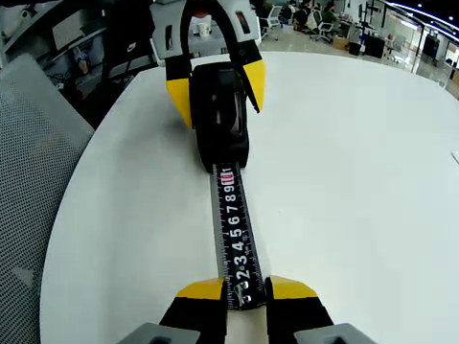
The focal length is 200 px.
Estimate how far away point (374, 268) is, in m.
0.121
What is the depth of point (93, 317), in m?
0.101
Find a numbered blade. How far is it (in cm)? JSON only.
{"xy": [242, 274], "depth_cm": 11.3}
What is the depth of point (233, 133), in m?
0.162
